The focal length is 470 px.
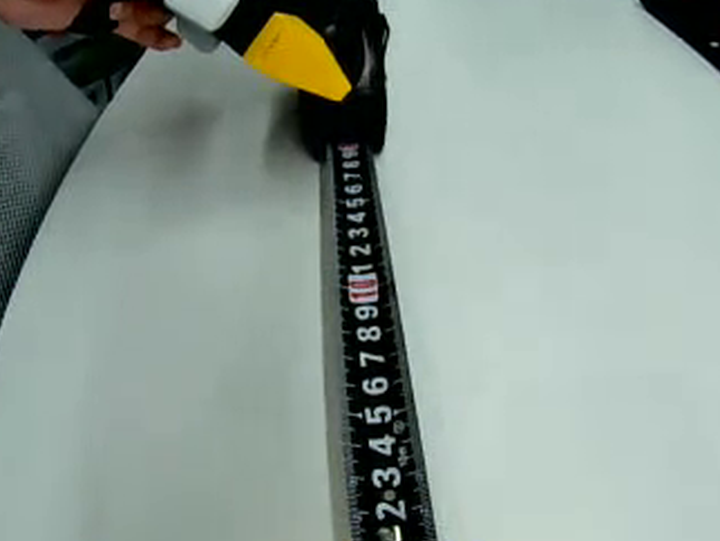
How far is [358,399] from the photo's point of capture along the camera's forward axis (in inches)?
5.51

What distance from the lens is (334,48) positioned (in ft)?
0.662

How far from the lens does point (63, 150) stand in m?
0.302

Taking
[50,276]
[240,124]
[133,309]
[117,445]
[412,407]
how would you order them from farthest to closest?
[240,124] > [50,276] > [133,309] > [117,445] > [412,407]

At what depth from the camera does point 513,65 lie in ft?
1.041

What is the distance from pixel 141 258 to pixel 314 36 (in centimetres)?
13.2

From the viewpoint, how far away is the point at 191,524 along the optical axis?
0.138 meters

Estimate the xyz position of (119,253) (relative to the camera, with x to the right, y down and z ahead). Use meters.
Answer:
(-0.125, -0.011, 0.223)

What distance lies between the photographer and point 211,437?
0.519 feet

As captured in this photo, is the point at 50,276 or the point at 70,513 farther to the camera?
the point at 50,276

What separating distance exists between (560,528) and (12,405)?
0.770ft

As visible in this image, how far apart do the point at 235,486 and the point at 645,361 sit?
0.536ft

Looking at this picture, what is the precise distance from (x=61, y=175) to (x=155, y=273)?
169 millimetres

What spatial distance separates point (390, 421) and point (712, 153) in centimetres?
28.8

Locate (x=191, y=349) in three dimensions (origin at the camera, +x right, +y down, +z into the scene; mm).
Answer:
(-69, 31, 183)

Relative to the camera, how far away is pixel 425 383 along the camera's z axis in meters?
0.166

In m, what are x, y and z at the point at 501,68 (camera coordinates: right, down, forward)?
(0.100, -0.151, 0.315)

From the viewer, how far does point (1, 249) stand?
0.784ft

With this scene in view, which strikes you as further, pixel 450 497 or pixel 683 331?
pixel 683 331

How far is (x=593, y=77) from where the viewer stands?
0.309 m

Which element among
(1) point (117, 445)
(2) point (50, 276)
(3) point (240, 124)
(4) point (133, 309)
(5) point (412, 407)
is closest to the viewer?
(5) point (412, 407)

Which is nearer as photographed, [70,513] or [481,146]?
[70,513]

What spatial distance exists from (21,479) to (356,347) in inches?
6.16
